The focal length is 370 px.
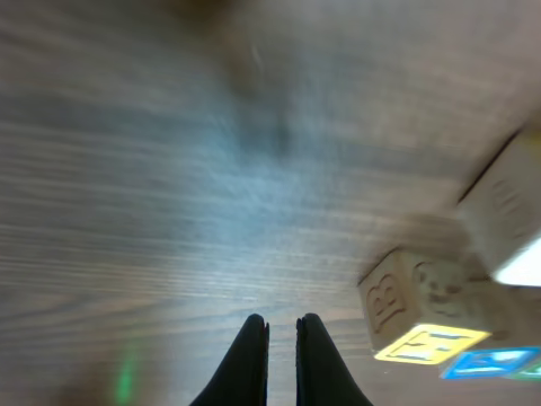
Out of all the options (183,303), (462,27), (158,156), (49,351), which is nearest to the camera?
(462,27)

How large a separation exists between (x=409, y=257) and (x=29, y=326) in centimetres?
16.9

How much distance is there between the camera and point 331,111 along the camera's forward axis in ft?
0.307

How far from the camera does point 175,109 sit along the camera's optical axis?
3.59 inches

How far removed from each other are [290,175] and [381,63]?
4.0 centimetres

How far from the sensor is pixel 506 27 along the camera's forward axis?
3.15 inches

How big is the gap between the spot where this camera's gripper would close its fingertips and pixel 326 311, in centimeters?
8.3

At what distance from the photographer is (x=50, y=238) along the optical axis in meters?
0.124

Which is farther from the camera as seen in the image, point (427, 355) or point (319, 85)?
point (427, 355)

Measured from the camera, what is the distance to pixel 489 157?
0.107 meters

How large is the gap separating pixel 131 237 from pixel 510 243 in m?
0.116

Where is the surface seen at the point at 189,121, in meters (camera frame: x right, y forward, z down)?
(-0.020, 0.094, -0.021)

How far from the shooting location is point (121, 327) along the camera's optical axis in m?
0.172

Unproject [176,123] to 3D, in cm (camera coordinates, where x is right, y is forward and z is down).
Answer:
(-2.4, 9.4, -2.0)

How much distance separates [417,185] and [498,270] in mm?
33

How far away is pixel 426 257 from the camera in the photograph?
0.470ft

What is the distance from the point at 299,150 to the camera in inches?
4.03

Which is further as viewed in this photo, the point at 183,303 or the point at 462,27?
the point at 183,303

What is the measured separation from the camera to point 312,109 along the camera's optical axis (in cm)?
9.3

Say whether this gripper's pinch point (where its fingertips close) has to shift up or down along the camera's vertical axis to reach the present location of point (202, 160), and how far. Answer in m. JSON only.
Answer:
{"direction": "up", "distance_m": 0.046}

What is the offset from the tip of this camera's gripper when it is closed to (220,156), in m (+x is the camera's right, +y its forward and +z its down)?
(-0.015, 0.007, -0.047)

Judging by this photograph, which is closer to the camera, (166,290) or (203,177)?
(203,177)

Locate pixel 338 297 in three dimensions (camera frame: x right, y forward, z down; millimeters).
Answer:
(31, 163, 42)

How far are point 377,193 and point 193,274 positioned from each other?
7.6 centimetres

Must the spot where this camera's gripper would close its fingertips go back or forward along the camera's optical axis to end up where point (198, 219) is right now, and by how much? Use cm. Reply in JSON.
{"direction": "forward", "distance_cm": 2.5}

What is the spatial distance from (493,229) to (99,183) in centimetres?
11.5

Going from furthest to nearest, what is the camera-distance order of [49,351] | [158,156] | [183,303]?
[49,351] > [183,303] > [158,156]
